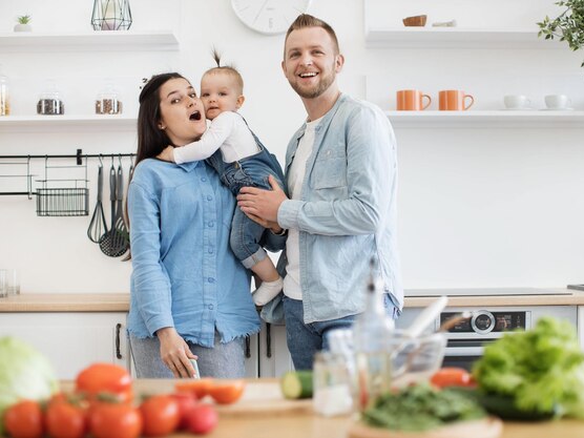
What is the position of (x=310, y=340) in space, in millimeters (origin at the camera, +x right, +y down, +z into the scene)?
(58, 385, 2504)

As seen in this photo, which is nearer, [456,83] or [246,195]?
[246,195]

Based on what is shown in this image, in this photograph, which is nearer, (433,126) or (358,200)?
(358,200)

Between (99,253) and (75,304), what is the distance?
649 mm

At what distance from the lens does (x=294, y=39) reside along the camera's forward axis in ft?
8.29

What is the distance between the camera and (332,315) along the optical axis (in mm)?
2373

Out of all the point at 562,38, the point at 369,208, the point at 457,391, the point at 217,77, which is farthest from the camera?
the point at 562,38

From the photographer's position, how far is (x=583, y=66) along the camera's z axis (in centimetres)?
346

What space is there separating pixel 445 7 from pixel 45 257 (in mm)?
2169

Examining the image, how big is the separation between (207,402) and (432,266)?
2294 millimetres

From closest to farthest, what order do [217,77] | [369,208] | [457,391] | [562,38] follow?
1. [457,391]
2. [369,208]
3. [217,77]
4. [562,38]

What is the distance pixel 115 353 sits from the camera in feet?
9.78

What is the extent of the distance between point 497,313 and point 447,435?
6.37ft

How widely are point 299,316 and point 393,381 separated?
3.55 feet

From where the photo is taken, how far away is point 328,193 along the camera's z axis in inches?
95.8

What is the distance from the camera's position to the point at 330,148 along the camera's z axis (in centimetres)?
244

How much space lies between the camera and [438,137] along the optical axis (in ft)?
12.0

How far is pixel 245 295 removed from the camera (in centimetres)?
261

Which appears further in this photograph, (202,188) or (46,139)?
(46,139)

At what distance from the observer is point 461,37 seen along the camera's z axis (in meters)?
3.53

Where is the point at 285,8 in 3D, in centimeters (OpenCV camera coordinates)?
(-3, -95, 360)

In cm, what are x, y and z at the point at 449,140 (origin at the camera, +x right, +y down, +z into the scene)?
(73, -36, 366)

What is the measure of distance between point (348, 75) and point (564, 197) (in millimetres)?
1155
